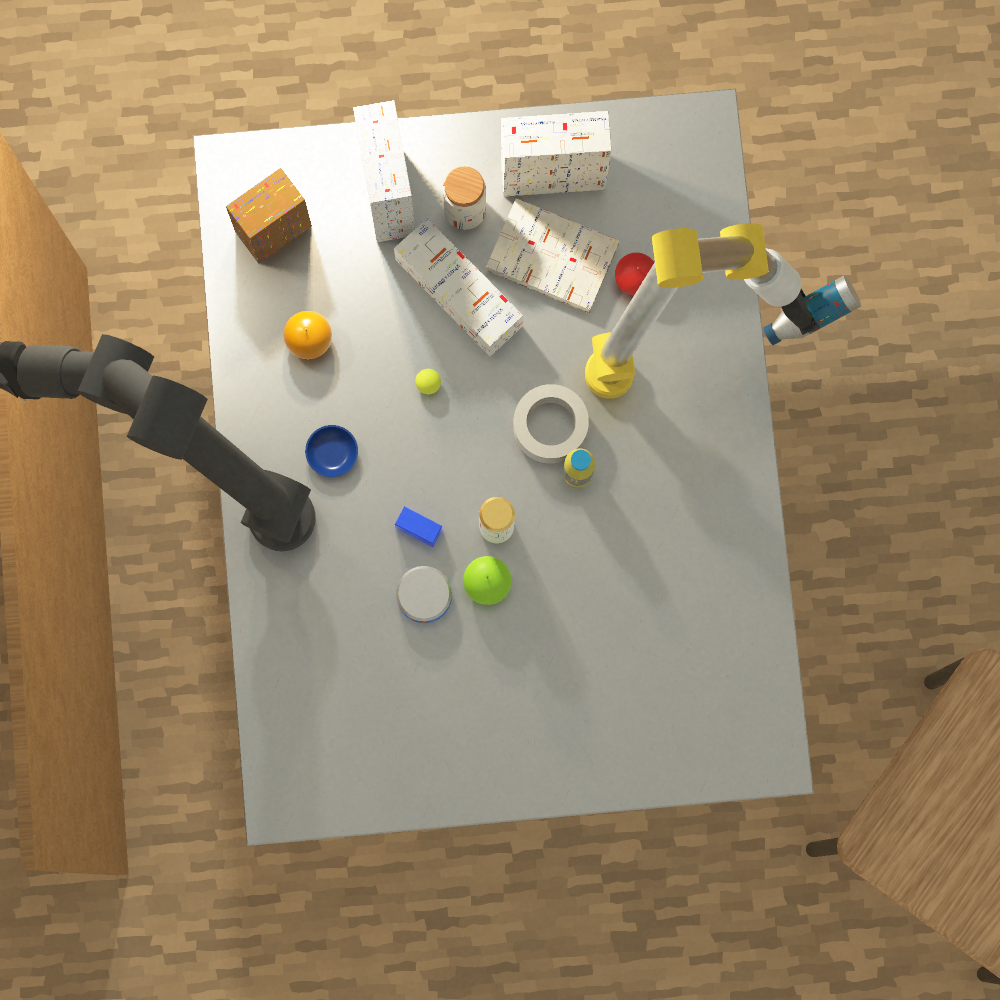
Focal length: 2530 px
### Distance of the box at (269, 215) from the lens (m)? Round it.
It's roughly 3.8 m from the lens.

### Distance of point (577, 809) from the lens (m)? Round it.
It's roughly 3.8 m from the lens.

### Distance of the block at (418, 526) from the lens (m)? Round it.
It's roughly 3.9 m from the lens.

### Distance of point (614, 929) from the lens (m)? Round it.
It's roughly 4.6 m from the lens.

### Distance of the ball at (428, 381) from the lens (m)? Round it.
It's roughly 3.9 m from the lens.

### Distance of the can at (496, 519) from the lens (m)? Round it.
It's roughly 3.8 m from the lens.

